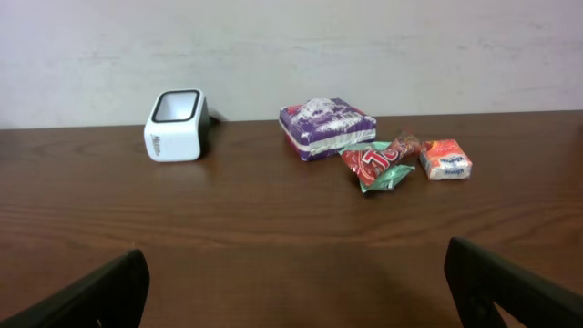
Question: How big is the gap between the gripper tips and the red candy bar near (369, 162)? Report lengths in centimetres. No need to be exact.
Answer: ~27 centimeters

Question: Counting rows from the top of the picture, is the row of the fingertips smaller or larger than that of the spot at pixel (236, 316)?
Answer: smaller

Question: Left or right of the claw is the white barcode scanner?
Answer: left

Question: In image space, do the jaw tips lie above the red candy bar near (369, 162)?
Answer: no

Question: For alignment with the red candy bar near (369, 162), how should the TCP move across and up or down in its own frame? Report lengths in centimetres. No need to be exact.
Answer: right by 9 centimeters / down by 7 centimeters

